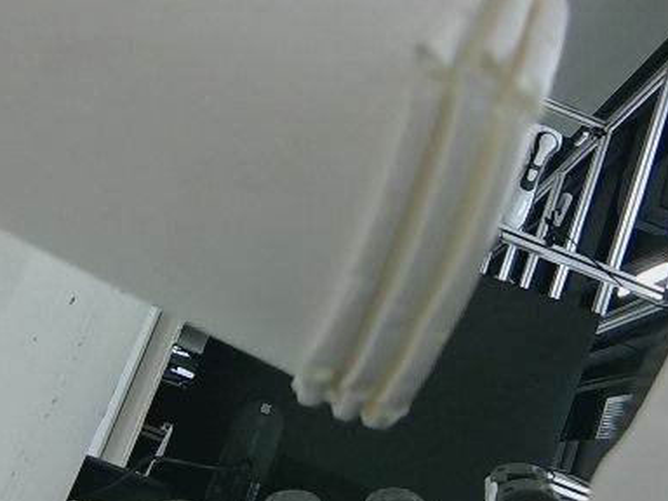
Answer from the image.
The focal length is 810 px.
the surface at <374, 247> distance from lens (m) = 0.101
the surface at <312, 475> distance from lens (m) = 0.684
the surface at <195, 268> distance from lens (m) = 0.115
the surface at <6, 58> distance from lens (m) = 0.109
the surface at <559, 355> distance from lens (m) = 0.694
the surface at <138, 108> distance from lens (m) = 0.107
